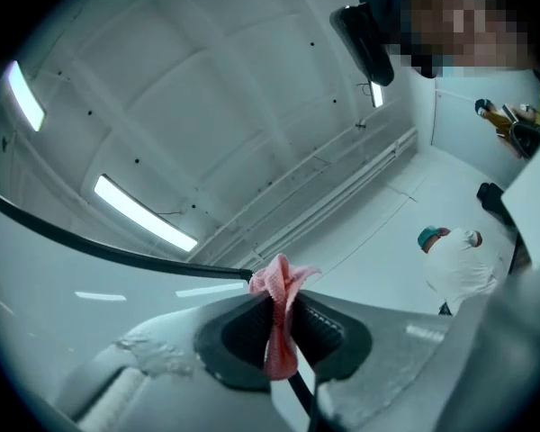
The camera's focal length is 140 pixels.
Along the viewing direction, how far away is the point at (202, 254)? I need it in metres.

2.411

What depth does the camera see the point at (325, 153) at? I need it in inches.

93.9

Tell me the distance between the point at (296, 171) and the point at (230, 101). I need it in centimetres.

154.9

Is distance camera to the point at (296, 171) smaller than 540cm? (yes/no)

Yes

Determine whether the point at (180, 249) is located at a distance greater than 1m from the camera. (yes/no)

Yes

